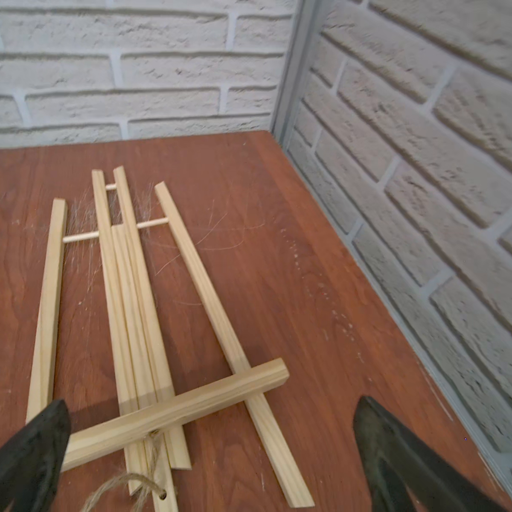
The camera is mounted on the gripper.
- side-to-side offset of the slat located at x=289, y=475 from fingertips
I need it in centimetres. Leave out the unit. Count right as positive.
= +5.3
- how far do the fingers have to go forward to get to the slat located at x=289, y=475
I need it in centimetres. Leave out the unit.
= 5.8
